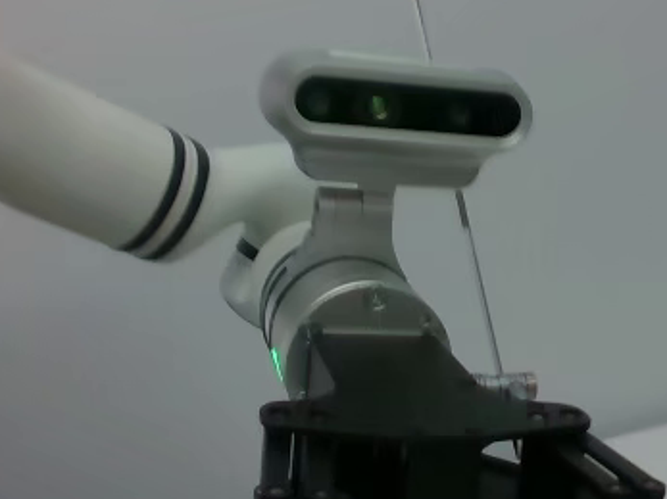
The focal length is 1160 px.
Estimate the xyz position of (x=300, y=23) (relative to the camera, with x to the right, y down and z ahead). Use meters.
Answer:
(-0.022, -0.153, 0.798)

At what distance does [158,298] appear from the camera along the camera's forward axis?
2.655ft

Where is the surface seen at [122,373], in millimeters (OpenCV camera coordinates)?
(-143, 84, 812)

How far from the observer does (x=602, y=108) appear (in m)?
0.81

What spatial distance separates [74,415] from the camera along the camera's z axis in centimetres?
81.3

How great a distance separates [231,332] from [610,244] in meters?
0.27

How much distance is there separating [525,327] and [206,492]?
0.821ft

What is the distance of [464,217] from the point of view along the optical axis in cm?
81.3

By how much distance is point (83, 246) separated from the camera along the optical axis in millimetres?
805

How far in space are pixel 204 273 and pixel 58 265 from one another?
0.313ft

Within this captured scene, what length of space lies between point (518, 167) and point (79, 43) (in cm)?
30.6

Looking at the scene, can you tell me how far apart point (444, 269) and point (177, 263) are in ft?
0.60

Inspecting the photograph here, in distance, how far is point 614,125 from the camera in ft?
2.65

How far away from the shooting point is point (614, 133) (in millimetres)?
809

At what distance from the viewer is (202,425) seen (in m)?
0.82

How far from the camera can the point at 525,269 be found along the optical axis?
81.6 centimetres

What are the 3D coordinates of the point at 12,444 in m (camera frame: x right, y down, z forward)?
(-0.214, 0.131, 0.813)

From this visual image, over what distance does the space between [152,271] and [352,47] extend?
0.20m
